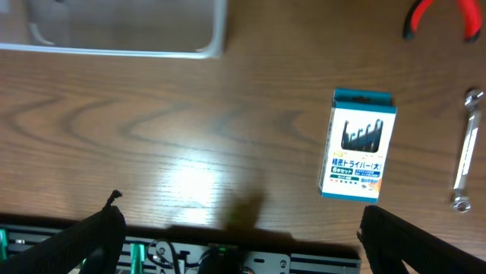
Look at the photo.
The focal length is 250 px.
the silver wrench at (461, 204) separation from fingertips	15.3 inches
side offset from the jaws to the pliers	right: 11.0 inches
the screwdriver pack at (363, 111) side relative to gripper (left/right)	right
remaining gripper advance to the screwdriver pack	9.0 inches
